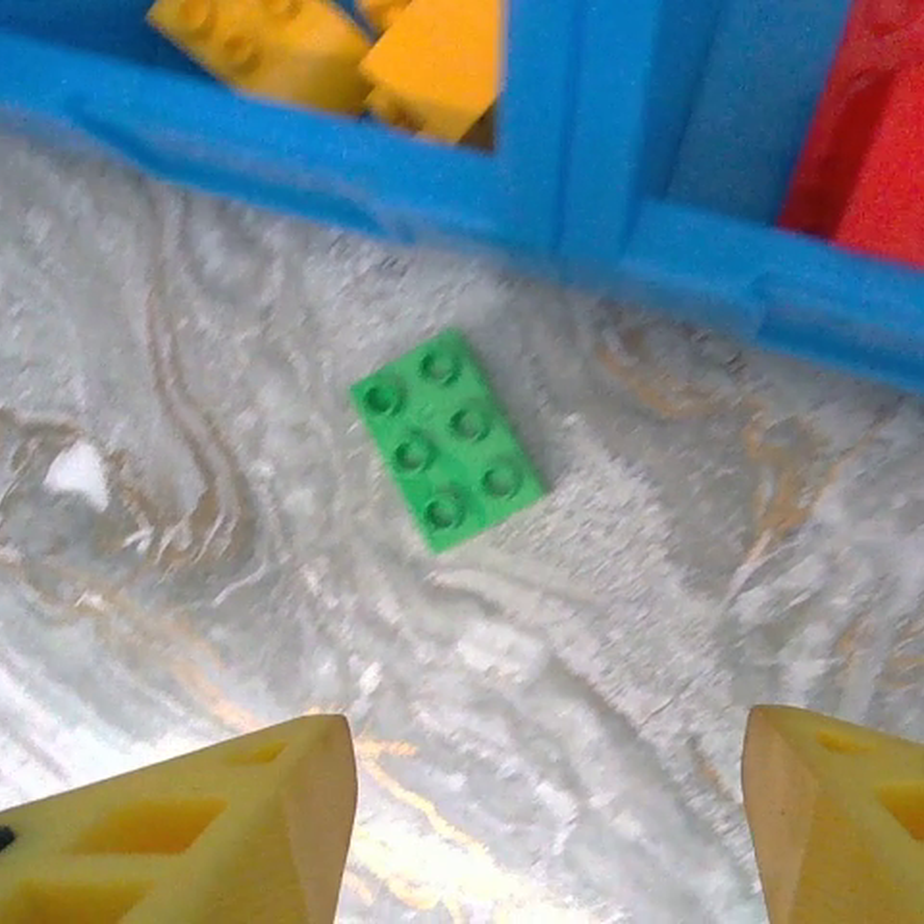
**Question:** Cutting a strip off one side of this photo to lose the green lego @ (464,472) but keep the red lego @ (905,33), which side should I cut, left or right?
**Answer:** Left

**Question:** In a mirrored copy of this image, which would be further right, the green lego @ (464,472) or the red lego @ (905,33)?
**Answer:** The green lego

**Question:** The blue bin @ (74,72) should sit in the middle of the final image. Adding canvas is not allowed, only trimming: which side, left or right?
**Answer:** Right

